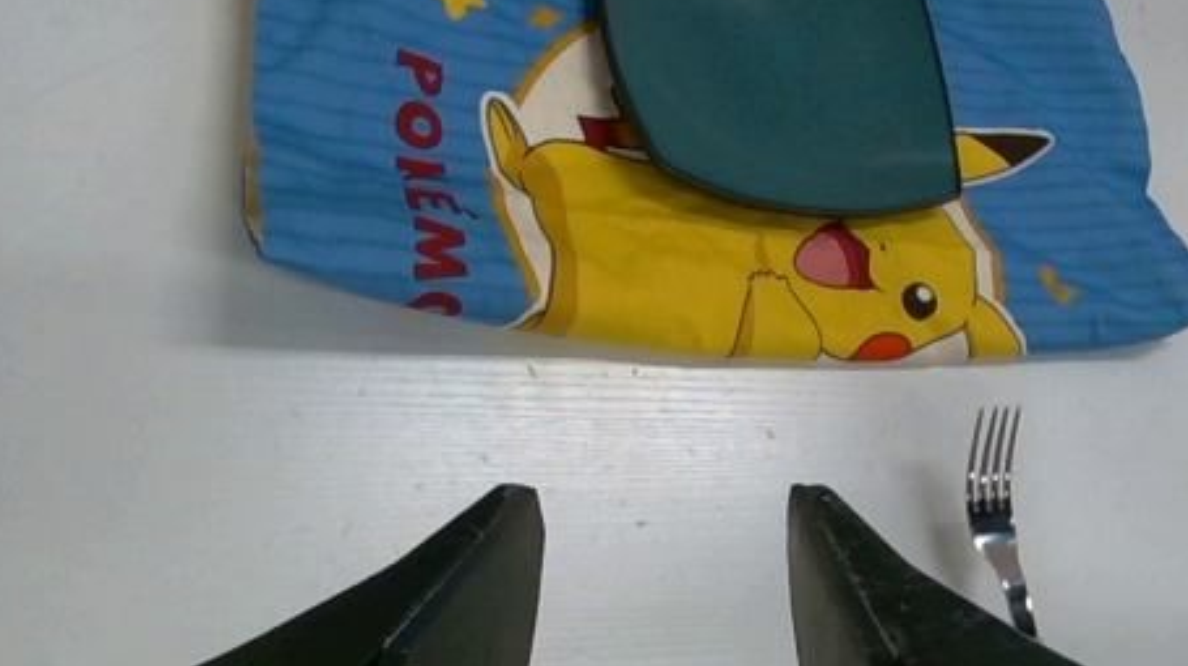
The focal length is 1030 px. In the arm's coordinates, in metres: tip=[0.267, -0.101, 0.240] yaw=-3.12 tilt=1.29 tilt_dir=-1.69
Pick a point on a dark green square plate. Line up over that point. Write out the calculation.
Dark green square plate: at (776, 63)
Spot straight below the gripper: (397, 661)
Gap right in the picture: about 0.140 m
Gap up in the picture: about 0.271 m
Picture right, in the arm's axes = (cos(yaw), sin(yaw)) = (cos(-3.12), sin(-3.12)) = (-1.000, -0.022)
Picture up, in the arm's axes = (-sin(yaw), cos(yaw)) = (0.022, -1.000)
Move = gap right * picture right + gap up * picture up = 0.140 * (-1.000, -0.022) + 0.271 * (0.022, -1.000) = (-0.134, -0.274) m
Target = tip + move = (0.267, -0.101) + (-0.134, -0.274) = (0.133, -0.375) m
Length of the move = sqrt((-0.134)^2 + (-0.274)^2) = 0.305 m
Lined up before the move (within 0.02 m)? 0.305 >= 0.02, so no
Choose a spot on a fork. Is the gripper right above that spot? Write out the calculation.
Fork: at (990, 447)
Spot straight below the gripper: (397, 661)
Gap right in the picture: about 0.265 m
Gap up in the picture: about 0.109 m
Picture right, in the arm's axes = (cos(yaw), sin(yaw)) = (cos(-3.12), sin(-3.12)) = (-1.000, -0.022)
Picture up, in the arm's axes = (-sin(yaw), cos(yaw)) = (0.022, -1.000)
Move = gap right * picture right + gap up * picture up = 0.265 * (-1.000, -0.022) + 0.109 * (0.022, -1.000) = (-0.263, -0.115) m
Target = tip + move = (0.267, -0.101) + (-0.263, -0.115) = (0.004, -0.216) m
Length of the move = sqrt((-0.263)^2 + (-0.115)^2) = 0.287 m
Lined up (within 0.02 m)? 0.287 >= 0.02, so no
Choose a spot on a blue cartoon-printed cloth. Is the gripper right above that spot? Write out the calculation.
Blue cartoon-printed cloth: at (445, 165)
Spot straight below the gripper: (397, 661)
Gap right in the picture: about -0.003 m
Gap up in the picture: about 0.183 m
Picture right, in the arm's axes = (cos(yaw), sin(yaw)) = (cos(-3.12), sin(-3.12)) = (-1.000, -0.022)
Picture up, in the arm's axes = (-sin(yaw), cos(yaw)) = (0.022, -1.000)
Move = gap right * picture right + gap up * picture up = -0.003 * (-1.000, -0.022) + 0.183 * (0.022, -1.000) = (0.007, -0.183) m
Target = tip + move = (0.267, -0.101) + (0.007, -0.183) = (0.274, -0.284) m
Length of the move = sqrt(0.007^2 + (-0.183)^2) = 0.183 m
Lined up (within 0.02 m)? 0.183 >= 0.02, so no
